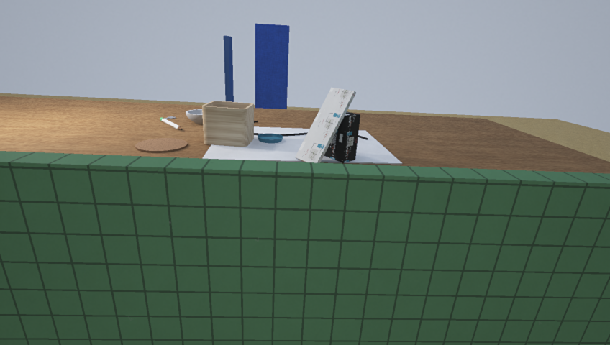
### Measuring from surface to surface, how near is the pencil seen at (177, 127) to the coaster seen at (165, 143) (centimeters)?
7.6

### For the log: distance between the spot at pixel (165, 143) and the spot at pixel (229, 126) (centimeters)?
13.3

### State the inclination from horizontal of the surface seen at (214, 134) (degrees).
90

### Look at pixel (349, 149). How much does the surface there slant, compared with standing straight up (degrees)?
0

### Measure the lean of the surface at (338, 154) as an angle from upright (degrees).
0

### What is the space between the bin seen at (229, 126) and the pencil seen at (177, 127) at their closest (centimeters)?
8.9

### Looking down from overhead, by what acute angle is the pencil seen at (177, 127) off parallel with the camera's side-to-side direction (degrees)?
49

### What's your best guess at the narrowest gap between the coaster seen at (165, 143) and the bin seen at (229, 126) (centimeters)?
3.3

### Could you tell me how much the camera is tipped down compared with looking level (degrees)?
20

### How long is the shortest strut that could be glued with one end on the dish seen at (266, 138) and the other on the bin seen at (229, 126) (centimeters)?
0.9

